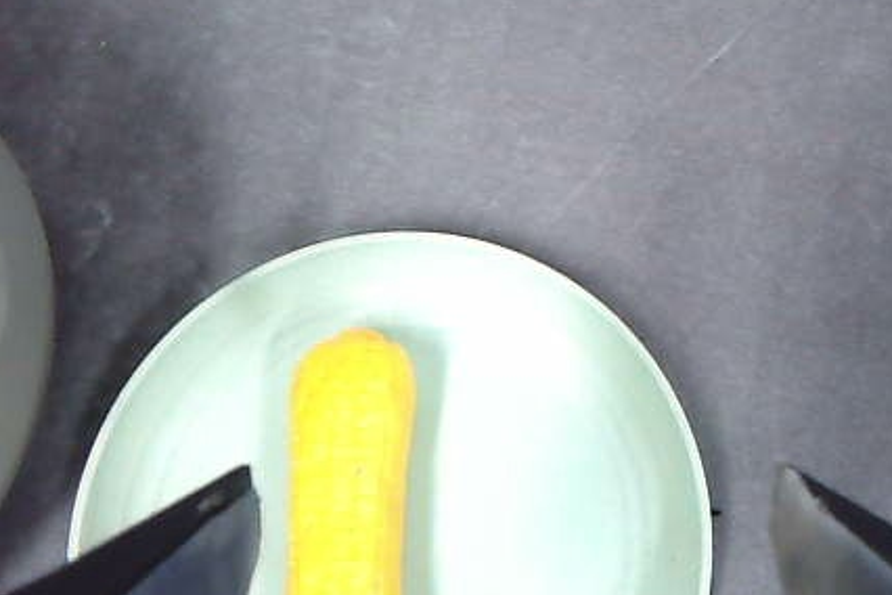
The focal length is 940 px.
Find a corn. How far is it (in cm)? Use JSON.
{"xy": [348, 549], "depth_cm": 28.1}
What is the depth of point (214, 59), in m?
0.38
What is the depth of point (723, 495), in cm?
32.6
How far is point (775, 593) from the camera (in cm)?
31.6
